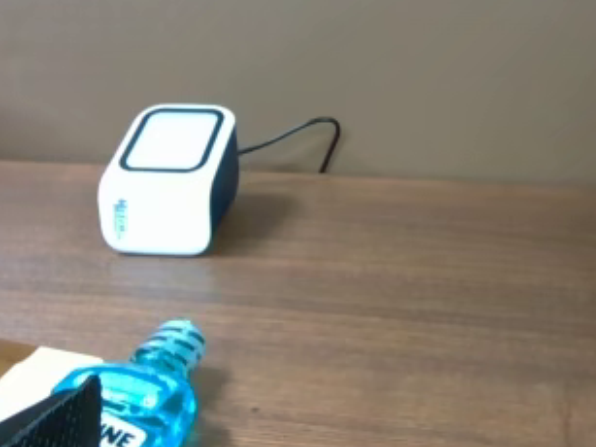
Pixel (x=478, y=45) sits 54.8cm from the camera.
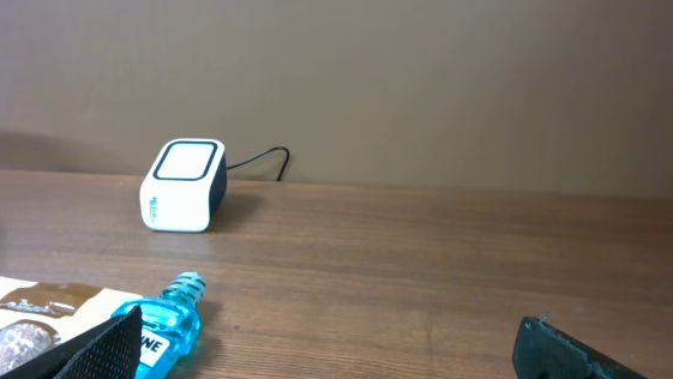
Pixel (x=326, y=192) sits 60.2cm from the camera.
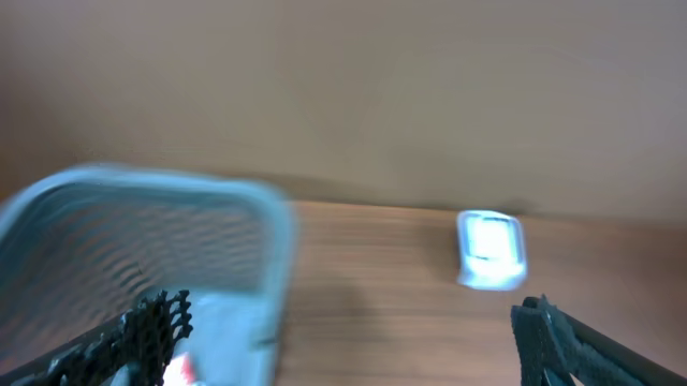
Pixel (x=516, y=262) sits 60.8cm from the camera.
